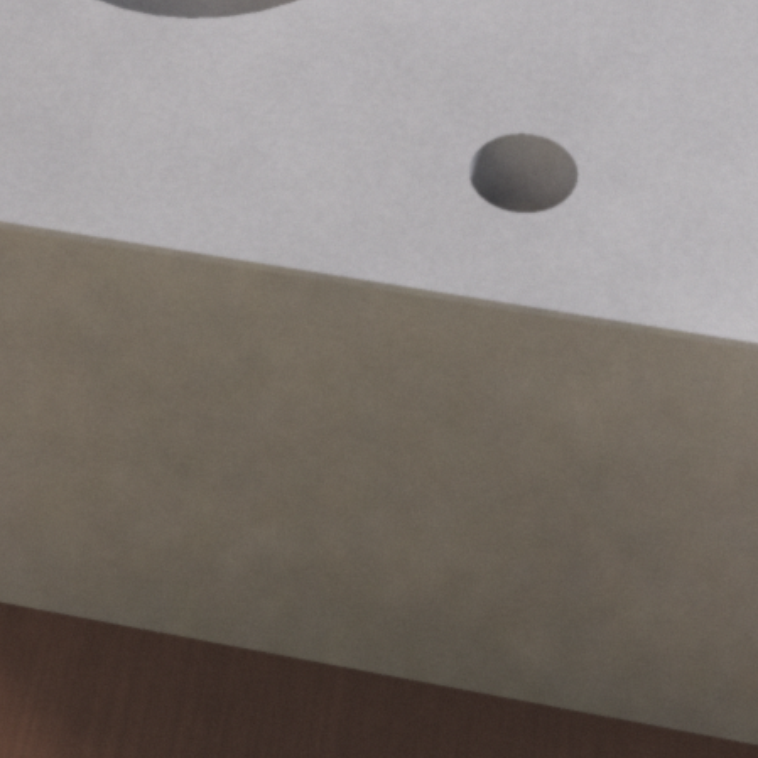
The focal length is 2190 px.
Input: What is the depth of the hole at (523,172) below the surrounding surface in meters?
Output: 0.011
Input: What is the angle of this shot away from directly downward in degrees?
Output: 38
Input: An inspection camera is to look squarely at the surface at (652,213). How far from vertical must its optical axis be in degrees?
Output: 0
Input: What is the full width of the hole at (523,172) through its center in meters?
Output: 0.011
